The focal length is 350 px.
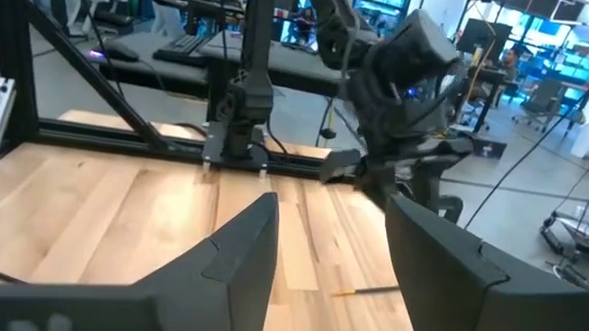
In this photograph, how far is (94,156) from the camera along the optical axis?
0.617m

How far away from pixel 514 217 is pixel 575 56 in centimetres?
310.7

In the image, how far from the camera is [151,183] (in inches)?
22.75

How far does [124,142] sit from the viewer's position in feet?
2.131

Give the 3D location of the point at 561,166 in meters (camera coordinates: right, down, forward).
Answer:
(3.363, 0.007, 4.308)

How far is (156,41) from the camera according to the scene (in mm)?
1243

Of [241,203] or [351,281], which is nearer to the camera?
[351,281]

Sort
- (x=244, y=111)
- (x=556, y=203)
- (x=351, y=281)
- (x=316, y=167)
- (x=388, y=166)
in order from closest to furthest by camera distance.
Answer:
(x=388, y=166) < (x=351, y=281) < (x=244, y=111) < (x=316, y=167) < (x=556, y=203)

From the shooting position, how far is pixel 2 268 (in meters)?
0.372

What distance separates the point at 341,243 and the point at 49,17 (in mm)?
559

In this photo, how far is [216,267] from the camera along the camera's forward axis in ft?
0.209

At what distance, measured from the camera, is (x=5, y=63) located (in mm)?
549

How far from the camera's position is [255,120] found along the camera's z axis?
26.19 inches

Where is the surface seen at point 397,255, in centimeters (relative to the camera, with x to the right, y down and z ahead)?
(2.8, 2.4, 9.5)

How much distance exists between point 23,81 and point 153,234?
13.56 inches

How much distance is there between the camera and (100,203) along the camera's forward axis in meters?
0.503

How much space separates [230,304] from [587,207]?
3.525m

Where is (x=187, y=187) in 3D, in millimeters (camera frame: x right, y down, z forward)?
(-178, 37, 591)

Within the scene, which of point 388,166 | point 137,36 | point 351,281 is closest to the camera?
point 388,166

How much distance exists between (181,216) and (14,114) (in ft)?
1.089

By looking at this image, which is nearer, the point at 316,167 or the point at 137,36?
the point at 316,167

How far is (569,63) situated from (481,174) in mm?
2437

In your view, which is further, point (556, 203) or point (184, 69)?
point (556, 203)
